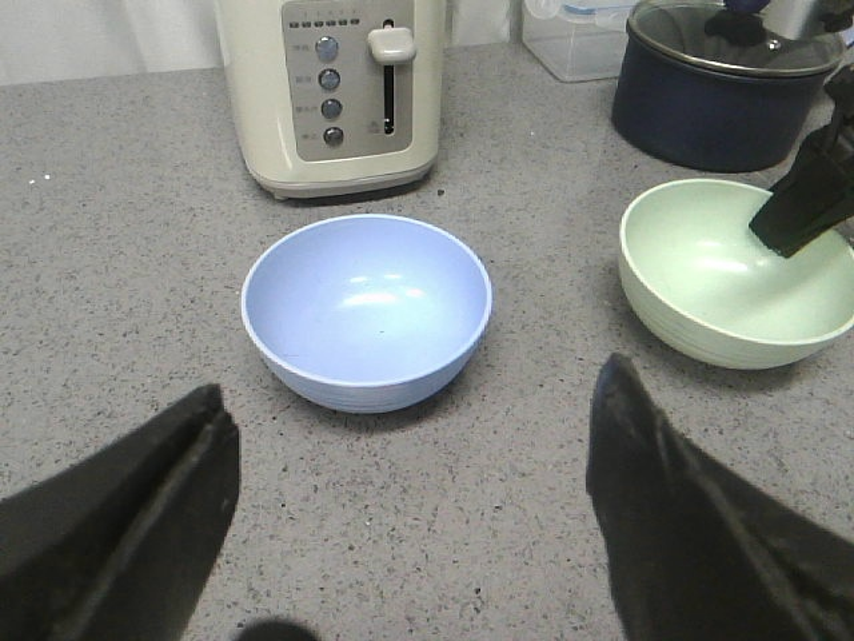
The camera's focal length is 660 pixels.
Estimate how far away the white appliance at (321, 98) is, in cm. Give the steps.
True size ≈ 14.5 cm
Edge pixels: (231, 98), (439, 98)
Size in pixels = 439 - 231 = 208 px
Distance = focal length × true size / size in pixels = 660 × 14.5 / 208 = 46.0 cm
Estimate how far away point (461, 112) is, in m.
0.614
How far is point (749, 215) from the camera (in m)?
0.412
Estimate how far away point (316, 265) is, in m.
0.400
